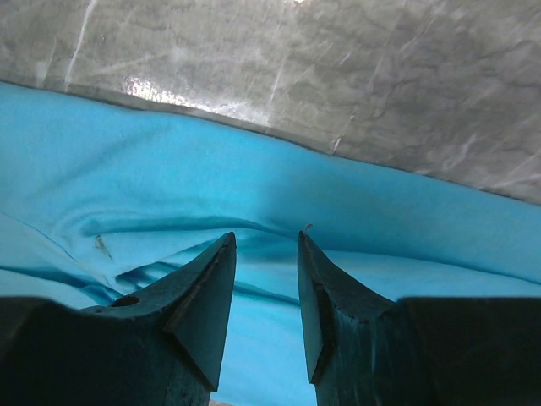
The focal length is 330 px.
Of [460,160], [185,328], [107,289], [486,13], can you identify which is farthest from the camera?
[107,289]

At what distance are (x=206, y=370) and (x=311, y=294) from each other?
37 millimetres

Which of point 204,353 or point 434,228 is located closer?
point 204,353

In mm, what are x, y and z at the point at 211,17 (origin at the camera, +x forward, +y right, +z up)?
(139, -28, 78)

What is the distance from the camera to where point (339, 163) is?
0.157m

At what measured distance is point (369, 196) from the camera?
162 mm

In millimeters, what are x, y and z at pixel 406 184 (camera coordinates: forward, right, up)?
(158, 61, 8)

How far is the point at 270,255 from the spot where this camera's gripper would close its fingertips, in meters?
0.038

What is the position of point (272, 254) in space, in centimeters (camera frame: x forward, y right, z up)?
(18.5, -0.3, -2.9)

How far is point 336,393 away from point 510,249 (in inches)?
5.53

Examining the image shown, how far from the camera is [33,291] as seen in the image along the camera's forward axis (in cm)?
22.7

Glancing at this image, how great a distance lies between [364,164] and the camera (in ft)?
0.514

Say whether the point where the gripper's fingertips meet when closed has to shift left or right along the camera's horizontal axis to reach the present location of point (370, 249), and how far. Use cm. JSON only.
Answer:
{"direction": "right", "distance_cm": 5.5}

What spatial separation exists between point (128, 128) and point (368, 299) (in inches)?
5.51

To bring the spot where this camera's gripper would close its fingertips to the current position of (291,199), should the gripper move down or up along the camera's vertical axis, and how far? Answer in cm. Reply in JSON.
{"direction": "up", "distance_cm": 2.0}

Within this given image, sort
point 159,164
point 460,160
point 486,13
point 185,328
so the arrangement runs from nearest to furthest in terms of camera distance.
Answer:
point 185,328
point 486,13
point 460,160
point 159,164

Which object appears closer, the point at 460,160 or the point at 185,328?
the point at 185,328

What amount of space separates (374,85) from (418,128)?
2.8 cm

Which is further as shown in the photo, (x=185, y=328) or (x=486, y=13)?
(x=486, y=13)

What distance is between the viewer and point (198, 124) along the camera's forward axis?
0.523 feet

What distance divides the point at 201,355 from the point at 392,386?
63 millimetres

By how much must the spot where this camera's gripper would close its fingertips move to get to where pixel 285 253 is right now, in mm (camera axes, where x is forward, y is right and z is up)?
(35, 10, -10)

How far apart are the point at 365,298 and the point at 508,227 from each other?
12.1 centimetres

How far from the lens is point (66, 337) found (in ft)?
0.127

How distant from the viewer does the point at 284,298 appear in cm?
20.2

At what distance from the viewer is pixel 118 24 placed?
146 millimetres

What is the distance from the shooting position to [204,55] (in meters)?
0.146
